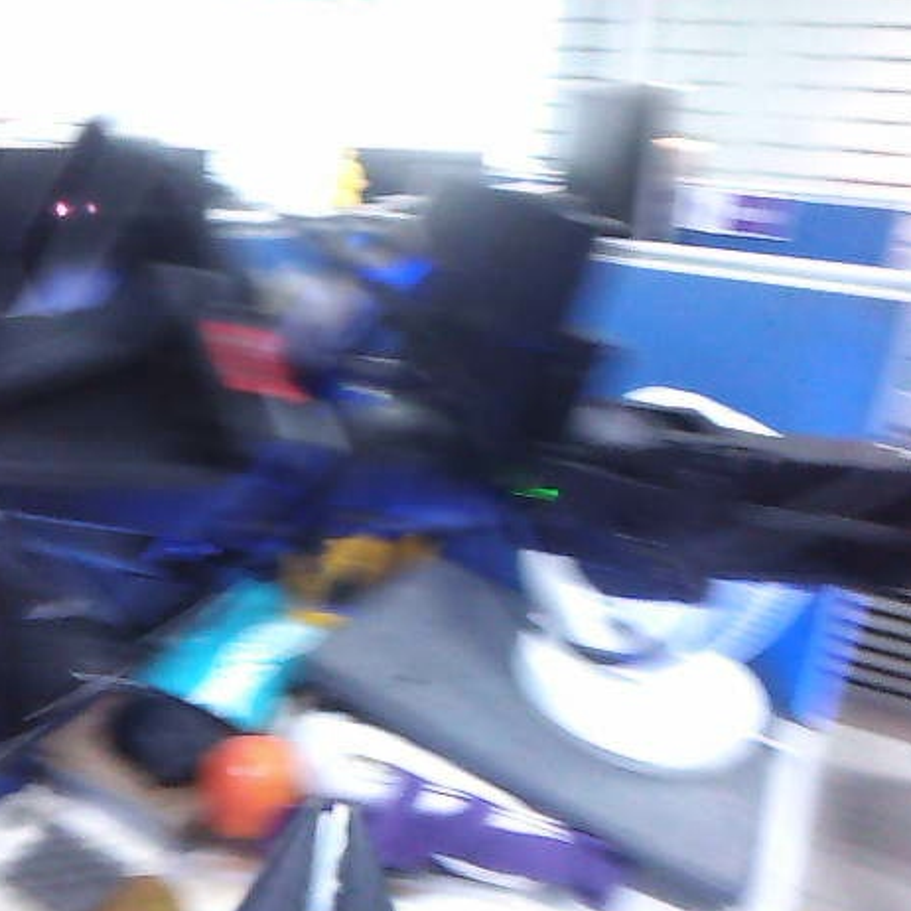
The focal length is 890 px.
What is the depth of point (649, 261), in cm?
84.9
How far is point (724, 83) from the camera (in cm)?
206.2
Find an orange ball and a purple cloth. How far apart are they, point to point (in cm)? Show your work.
Orange ball: pixel (251, 779), depth ≈ 69.6 cm
Purple cloth: pixel (460, 831), depth ≈ 68.0 cm
Gap in the image plane ≈ 16.5 cm
Depth gap = 69.6 − 68.0 = 1.6 cm
Straight-line distance = √(gap in the image plane² + depth gap²) = √(16.5² + 1.6²) = 16.6 cm
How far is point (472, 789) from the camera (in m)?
0.714
